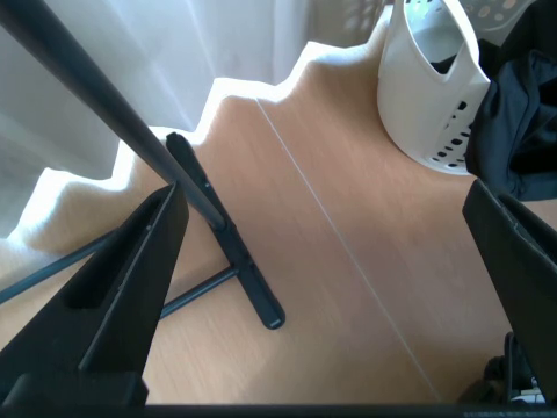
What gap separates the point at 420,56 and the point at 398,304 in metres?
0.420

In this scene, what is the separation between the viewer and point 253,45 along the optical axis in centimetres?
66.3

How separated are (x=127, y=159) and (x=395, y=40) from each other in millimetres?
537

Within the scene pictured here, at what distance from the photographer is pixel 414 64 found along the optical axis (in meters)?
0.503

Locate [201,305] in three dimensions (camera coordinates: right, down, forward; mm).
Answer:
(-137, 173, 693)

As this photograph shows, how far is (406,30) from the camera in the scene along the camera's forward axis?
480 millimetres

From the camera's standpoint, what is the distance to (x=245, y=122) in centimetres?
78.4

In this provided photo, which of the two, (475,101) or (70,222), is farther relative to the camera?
(70,222)

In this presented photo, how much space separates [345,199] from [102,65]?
0.454 m

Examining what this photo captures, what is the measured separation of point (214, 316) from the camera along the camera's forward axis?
2.252 feet

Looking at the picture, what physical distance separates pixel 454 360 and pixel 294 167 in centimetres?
45.5

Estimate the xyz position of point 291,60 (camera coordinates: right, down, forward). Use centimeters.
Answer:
(2.7, -29.2, 75.4)

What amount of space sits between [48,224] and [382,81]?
678 mm

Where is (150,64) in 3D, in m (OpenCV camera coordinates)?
(-0.176, -0.199, 0.537)

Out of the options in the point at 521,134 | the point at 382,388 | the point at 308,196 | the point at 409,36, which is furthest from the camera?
the point at 308,196

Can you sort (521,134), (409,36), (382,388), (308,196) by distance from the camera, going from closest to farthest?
1. (521,134)
2. (409,36)
3. (382,388)
4. (308,196)

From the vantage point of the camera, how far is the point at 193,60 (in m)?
0.650

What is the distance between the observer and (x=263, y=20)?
601 millimetres

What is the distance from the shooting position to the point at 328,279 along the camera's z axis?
69.5 cm

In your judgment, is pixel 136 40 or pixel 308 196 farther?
pixel 308 196

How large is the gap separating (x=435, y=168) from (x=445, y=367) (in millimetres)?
358

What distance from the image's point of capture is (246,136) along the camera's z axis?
2.545 feet
